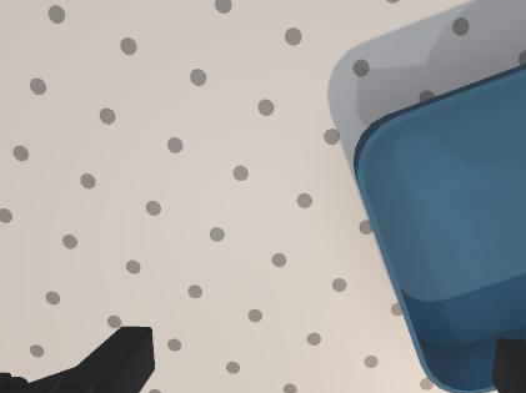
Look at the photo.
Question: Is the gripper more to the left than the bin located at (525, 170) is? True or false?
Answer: true

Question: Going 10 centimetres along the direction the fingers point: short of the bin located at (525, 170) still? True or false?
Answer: true

